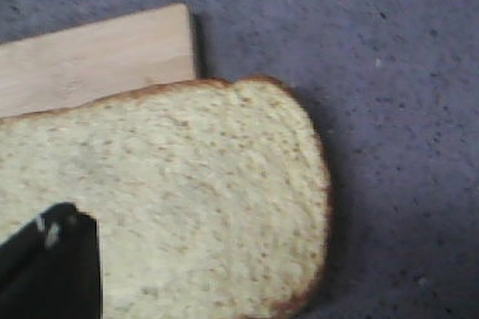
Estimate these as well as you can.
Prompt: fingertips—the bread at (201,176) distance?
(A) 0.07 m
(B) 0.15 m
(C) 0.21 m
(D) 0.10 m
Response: B

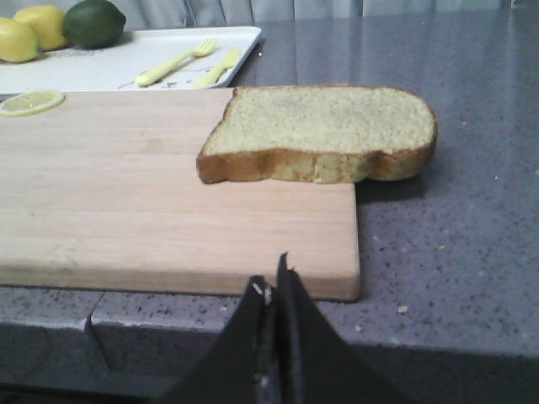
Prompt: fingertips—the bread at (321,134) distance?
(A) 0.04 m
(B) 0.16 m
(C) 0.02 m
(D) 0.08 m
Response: B

